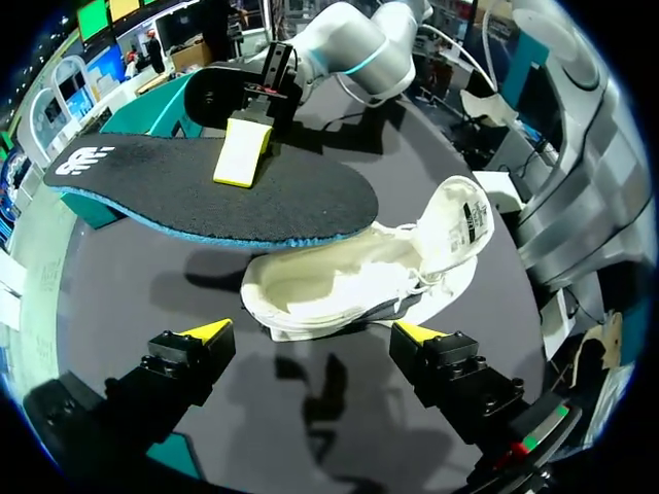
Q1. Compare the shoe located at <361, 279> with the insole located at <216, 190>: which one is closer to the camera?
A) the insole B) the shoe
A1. A) the insole

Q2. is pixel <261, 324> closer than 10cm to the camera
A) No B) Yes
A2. A) No

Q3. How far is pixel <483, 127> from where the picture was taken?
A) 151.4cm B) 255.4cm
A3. A) 151.4cm

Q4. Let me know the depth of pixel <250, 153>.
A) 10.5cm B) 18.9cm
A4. A) 10.5cm

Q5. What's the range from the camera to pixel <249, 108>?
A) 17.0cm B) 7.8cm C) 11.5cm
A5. C) 11.5cm

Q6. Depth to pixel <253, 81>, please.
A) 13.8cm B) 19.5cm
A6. A) 13.8cm

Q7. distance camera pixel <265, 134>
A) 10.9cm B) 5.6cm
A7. A) 10.9cm

